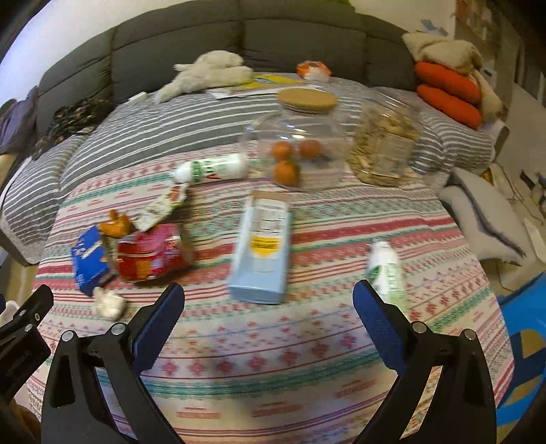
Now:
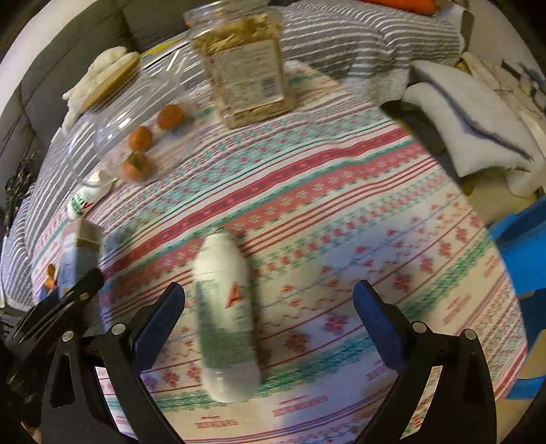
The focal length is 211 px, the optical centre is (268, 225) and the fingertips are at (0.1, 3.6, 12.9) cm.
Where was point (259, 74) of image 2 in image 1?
[396, 157]
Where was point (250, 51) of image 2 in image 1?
[402, 141]
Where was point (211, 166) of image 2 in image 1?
[354, 201]
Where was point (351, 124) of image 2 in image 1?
[427, 207]
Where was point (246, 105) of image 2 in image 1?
[380, 171]
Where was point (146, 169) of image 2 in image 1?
[297, 178]
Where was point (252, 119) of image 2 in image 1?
[376, 181]
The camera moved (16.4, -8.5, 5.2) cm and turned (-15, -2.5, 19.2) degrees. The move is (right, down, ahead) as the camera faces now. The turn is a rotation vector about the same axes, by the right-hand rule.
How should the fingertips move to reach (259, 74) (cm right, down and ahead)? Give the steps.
Match in image 1: (396, 157)
Lens distortion: too large to triangulate
Estimated depth ~ 16.8 cm
Right of the camera ~ -0.9 cm
Down from the camera ~ -14.8 cm
From the fingertips = (right, down, depth) - fingertips = (-0.9, -14.8, 16.8) - (0.1, 3.6, 12.9) = (-1.0, -18.4, 3.9) cm
If I closed now, would that point be between the fingertips? no
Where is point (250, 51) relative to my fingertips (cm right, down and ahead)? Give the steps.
Match in image 1: (402, 141)
Lens distortion: too large to triangulate
Estimated depth ~ 14.2 cm
Right of the camera ~ -1.7 cm
Down from the camera ~ -15.9 cm
From the fingertips = (right, down, depth) - fingertips = (-1.7, -15.9, 14.2) - (0.1, 3.6, 12.9) = (-1.8, -19.5, 1.3) cm
If I closed now, would that point be between the fingertips? no
